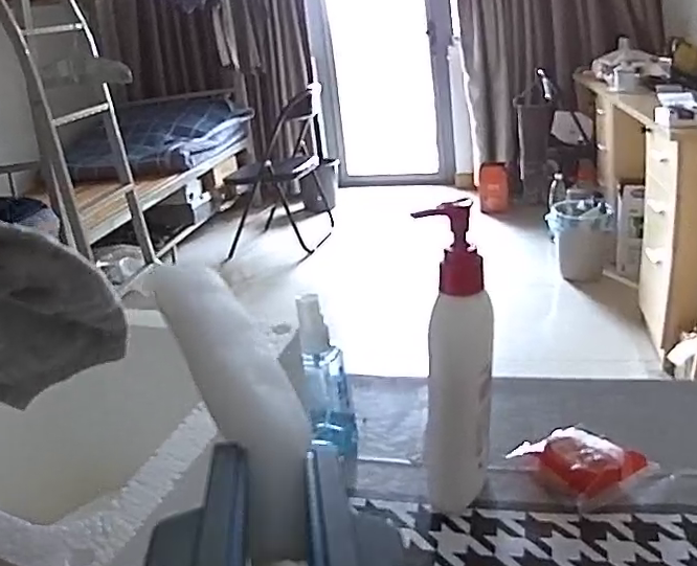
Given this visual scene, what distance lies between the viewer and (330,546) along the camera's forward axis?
0.089 m

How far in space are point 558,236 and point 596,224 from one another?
0.168 m

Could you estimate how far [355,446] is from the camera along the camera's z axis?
471 millimetres

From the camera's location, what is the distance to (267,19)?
11.704 ft

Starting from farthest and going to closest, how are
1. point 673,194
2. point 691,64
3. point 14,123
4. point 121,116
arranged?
point 121,116 → point 14,123 → point 691,64 → point 673,194

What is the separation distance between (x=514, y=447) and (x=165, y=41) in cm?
390.3

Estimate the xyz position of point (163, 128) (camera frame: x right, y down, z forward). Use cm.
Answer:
(-99.8, -85.7, 334.9)

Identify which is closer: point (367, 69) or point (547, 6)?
point (547, 6)

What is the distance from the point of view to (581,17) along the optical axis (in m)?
3.267

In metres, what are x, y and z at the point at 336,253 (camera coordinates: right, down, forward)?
(-0.056, -0.138, 3.038)

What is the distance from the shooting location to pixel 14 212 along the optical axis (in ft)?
6.004

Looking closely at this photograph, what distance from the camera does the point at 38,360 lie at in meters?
0.186

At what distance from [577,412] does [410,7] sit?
11.705 feet

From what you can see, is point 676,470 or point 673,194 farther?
point 673,194

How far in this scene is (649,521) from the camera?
1.191 feet

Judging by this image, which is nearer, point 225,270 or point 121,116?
point 225,270

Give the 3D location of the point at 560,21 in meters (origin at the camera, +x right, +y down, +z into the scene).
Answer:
(1.232, -1.475, 3.301)

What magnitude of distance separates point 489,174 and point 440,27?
978 mm

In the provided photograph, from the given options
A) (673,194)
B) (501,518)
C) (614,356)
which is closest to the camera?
(501,518)

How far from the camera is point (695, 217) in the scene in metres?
1.618

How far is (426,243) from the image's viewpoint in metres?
3.069

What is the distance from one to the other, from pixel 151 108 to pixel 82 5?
31.24 inches

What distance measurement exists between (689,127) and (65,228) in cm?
197.9
